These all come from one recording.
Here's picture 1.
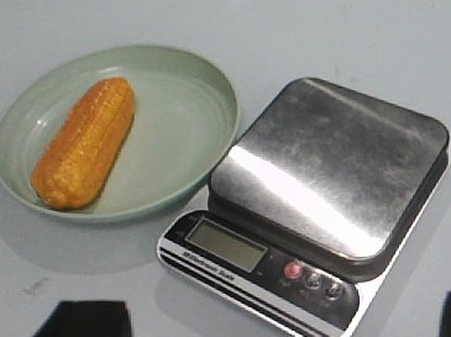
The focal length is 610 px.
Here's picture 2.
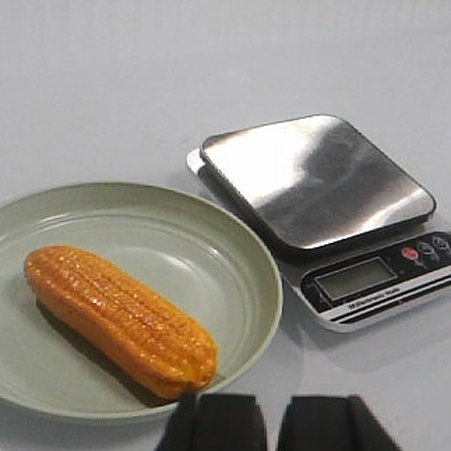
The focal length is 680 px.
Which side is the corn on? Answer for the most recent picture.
Left.
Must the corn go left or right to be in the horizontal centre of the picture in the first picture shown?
Right.
